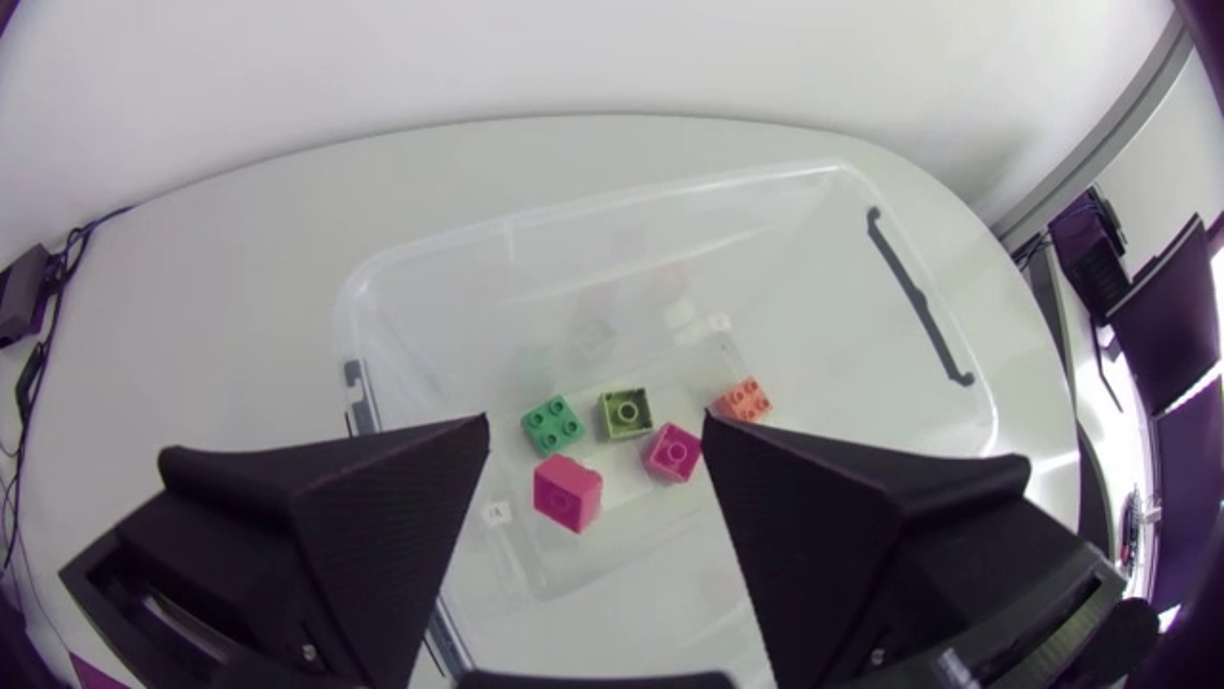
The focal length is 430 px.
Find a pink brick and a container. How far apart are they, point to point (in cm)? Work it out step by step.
Pink brick: at (674, 450), depth ≈ 28.4 cm
Container: at (685, 286), depth ≈ 25.1 cm
Offset across the image ≈ 11.1 cm
Depth offset = 28.4 - 25.1 = 3.3 cm
Straight-line distance = √(offset across the image² + depth offset²) = √(11.1² + 3.3²) = 11.6 cm
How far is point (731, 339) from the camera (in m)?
0.354
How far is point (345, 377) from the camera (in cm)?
12.6
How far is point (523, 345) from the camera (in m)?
0.225
